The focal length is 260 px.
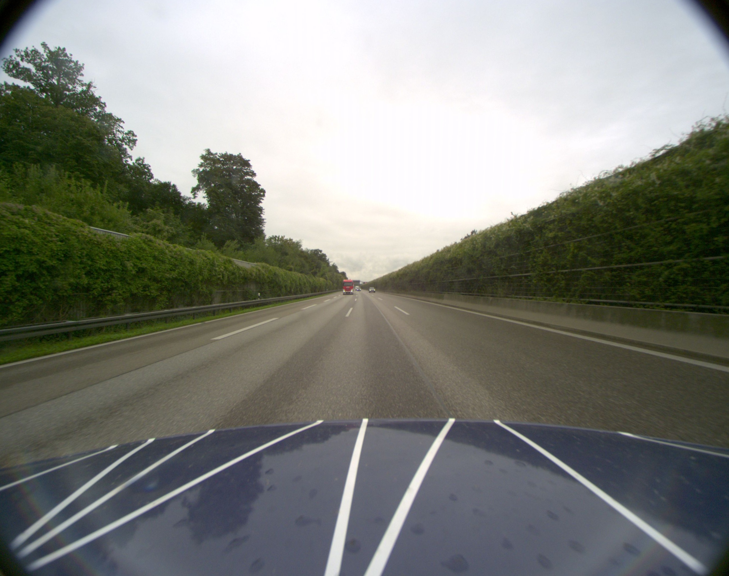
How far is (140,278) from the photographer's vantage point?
12273 millimetres

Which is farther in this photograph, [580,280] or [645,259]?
[580,280]

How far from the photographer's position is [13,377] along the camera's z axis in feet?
18.3

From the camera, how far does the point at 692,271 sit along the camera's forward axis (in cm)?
552

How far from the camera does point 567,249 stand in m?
8.90

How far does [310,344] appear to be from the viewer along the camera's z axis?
7727 millimetres

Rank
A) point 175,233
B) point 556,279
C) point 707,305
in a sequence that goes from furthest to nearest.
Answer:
1. point 175,233
2. point 556,279
3. point 707,305

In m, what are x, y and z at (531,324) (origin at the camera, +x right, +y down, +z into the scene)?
(6.26, 1.29, 9.71)

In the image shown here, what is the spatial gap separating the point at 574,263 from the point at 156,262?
60.4 ft

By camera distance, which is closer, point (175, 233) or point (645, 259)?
point (645, 259)

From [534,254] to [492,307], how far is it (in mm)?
3444

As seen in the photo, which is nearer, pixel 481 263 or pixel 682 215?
pixel 682 215

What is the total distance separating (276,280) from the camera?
3107 centimetres

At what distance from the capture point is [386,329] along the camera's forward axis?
34.0ft

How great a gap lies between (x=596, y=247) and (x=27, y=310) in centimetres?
1842

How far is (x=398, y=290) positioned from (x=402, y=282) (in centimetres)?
367

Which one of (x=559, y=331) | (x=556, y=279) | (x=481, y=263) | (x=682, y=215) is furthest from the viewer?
(x=481, y=263)

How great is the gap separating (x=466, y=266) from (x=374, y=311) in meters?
7.05

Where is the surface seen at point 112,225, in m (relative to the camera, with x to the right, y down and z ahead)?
(-11.83, -3.03, 11.96)

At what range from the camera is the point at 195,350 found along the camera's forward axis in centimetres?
750

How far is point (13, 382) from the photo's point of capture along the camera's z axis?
5.24 meters

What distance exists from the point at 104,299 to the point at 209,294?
7.37 metres

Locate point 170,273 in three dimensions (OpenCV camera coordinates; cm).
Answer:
(-1072, -97, 1405)
